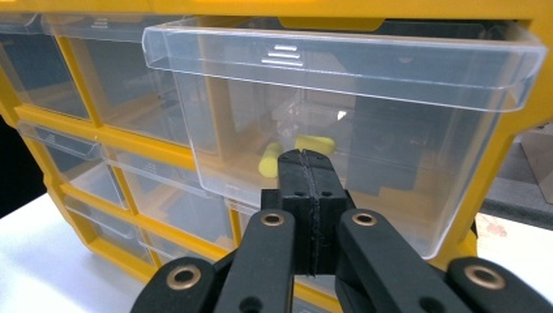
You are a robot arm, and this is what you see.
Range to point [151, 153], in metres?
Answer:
0.199
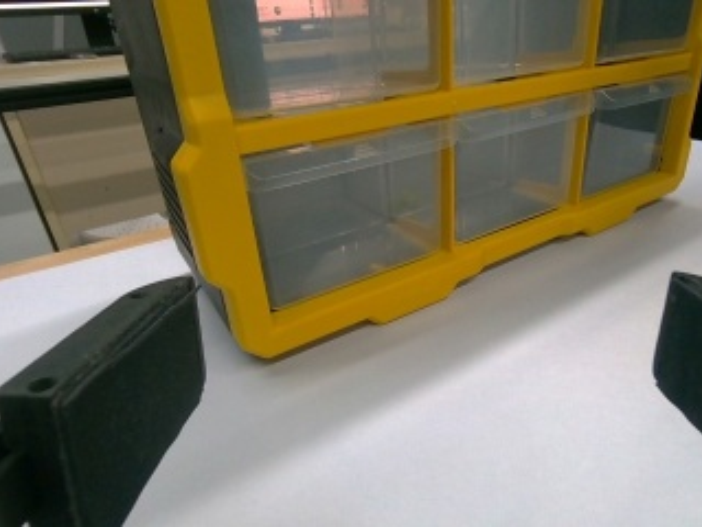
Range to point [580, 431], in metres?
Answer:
0.189
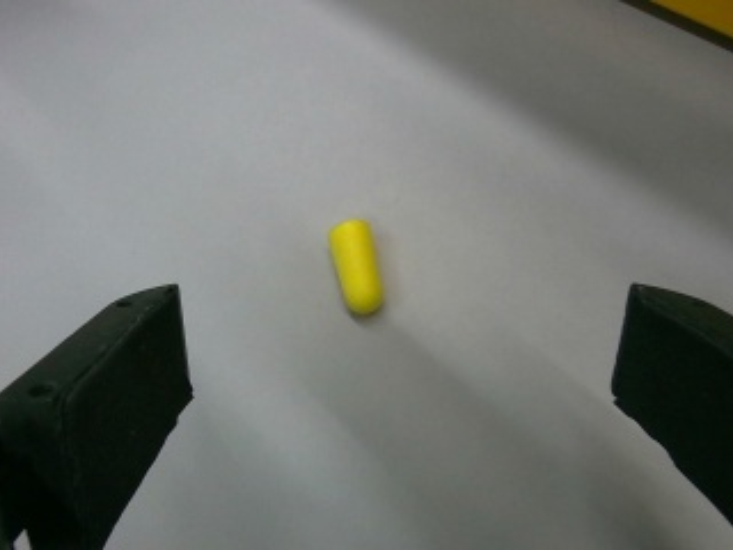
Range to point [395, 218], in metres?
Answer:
0.149
